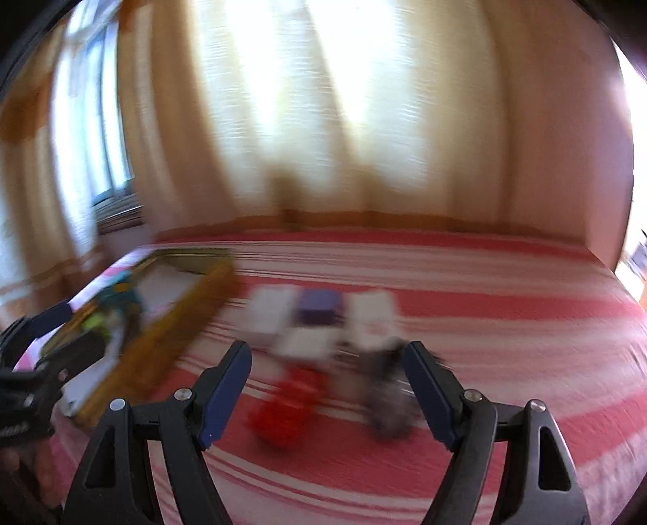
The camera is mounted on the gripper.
The spot at pixel 378,430 — depth? Report lengths in centimeters. Digits only.
Answer: 14.2
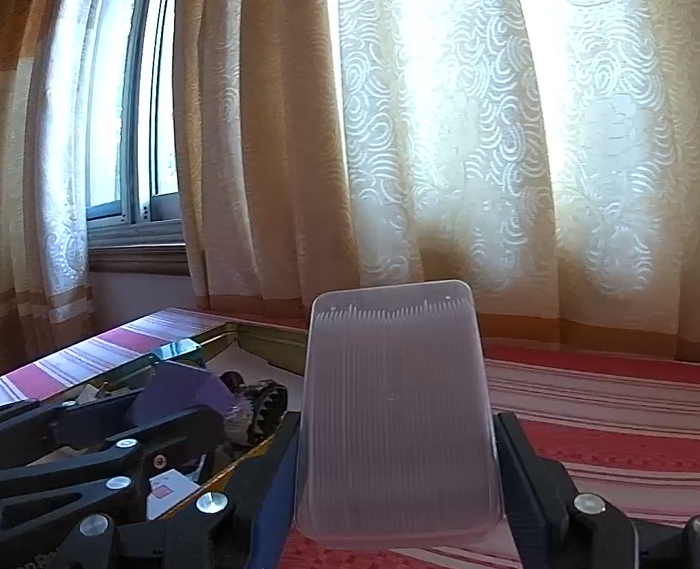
The spot at pixel 693,99 — depth? Report lengths in centimeters. Digits only.
Answer: 31.9
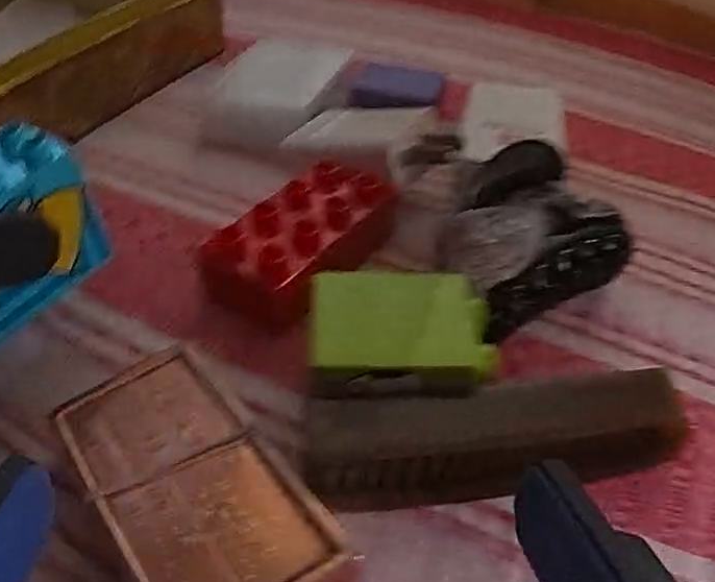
The spot at pixel 401,224 — depth? Report lengths in centimeters. Digits only.
Answer: 22.5
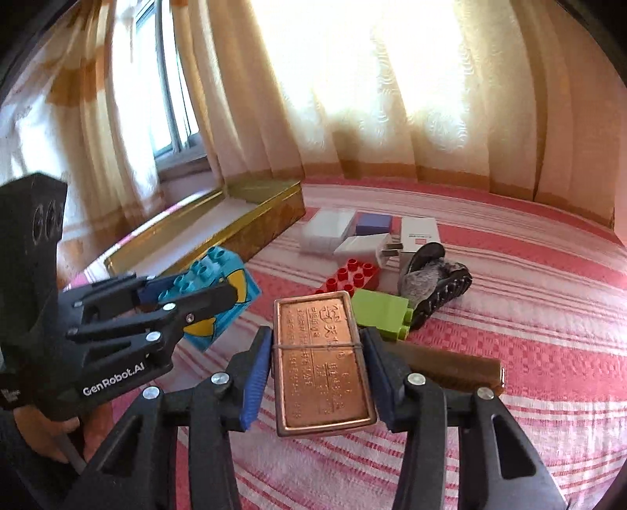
The spot at pixel 324,264 — depth? Report lengths in centimeters. Digits only.
Answer: 24.9
